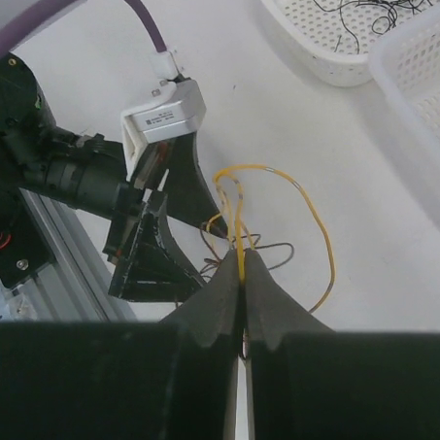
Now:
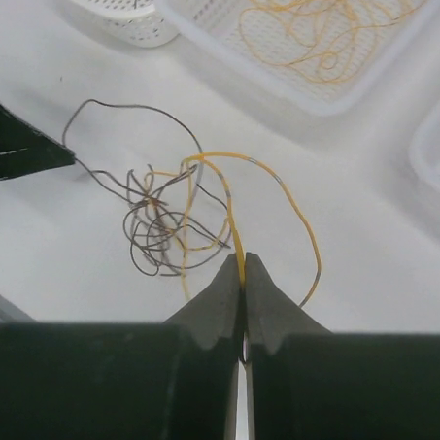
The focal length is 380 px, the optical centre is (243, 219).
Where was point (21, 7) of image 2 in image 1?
[221, 1]
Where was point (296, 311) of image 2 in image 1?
on the gripper
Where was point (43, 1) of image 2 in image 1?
[243, 1]
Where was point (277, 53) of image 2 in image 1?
out of view
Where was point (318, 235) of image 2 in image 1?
out of view
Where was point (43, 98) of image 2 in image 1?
[211, 101]
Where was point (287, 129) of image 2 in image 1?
out of view
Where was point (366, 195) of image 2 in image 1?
out of view
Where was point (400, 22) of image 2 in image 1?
out of view
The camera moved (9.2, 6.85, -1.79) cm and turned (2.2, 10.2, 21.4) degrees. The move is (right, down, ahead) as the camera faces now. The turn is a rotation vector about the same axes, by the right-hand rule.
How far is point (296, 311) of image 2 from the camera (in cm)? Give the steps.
Match in image 1: it moves with the camera, so can't triangulate
Depth by eye ~ 8.9 cm
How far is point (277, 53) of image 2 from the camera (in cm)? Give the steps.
Match in image 1: out of view, so can't triangulate
Depth by eye ~ 50.2 cm
